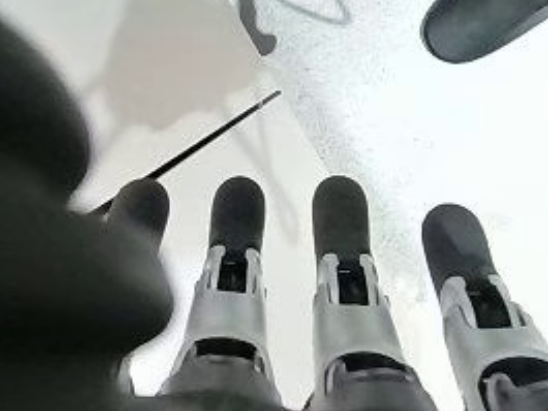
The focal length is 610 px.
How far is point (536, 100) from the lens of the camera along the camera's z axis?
54.9 cm

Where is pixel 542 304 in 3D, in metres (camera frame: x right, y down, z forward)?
(0.249, 0.092, 0.592)

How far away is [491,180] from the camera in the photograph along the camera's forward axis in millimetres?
572

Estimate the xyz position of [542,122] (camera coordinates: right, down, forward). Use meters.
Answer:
(0.234, -0.073, 0.552)

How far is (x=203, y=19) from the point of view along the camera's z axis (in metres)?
0.43

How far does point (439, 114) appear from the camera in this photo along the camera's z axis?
0.56 metres

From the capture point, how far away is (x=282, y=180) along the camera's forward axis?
0.42m

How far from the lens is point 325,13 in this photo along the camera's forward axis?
0.56 metres

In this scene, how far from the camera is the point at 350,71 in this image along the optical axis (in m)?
0.56

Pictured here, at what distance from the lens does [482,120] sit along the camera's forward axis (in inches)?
21.99

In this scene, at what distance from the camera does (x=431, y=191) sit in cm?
58.3

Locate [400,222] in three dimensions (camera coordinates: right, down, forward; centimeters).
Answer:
(12.0, 1.5, 59.5)
